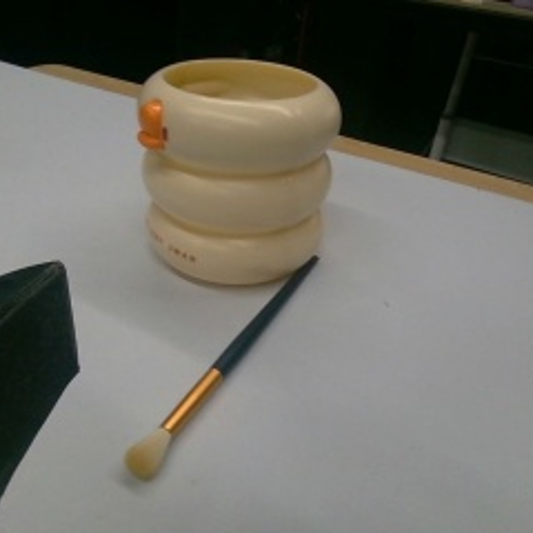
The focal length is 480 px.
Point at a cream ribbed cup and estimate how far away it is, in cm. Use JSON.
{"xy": [238, 167], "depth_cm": 21.7}
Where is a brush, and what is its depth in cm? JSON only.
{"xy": [229, 363], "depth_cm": 20.9}
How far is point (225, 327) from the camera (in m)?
0.24
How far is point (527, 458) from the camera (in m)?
0.19
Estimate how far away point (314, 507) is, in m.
0.17
